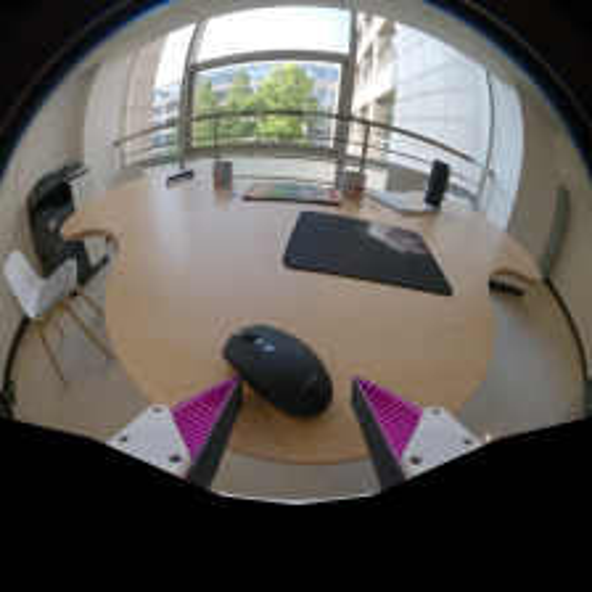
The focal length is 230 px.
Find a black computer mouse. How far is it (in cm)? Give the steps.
Position in the image: (276, 366)
Edges: (258, 393), (305, 346)
Apparent size = sqrt((305 - 258)^2 + (393 - 346)^2) = 66 px
Physical size ≈ 5.6 cm
Depth = focal length * physical size / apparent size = 230 * 5.6 / 66 = 19.5 cm
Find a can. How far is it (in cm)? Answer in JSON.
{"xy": [223, 170], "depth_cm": 66.3}
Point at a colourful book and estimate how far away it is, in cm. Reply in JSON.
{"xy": [281, 191], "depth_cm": 64.8}
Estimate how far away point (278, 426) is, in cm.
17.0
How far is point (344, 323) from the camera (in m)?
0.27
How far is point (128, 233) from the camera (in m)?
0.42
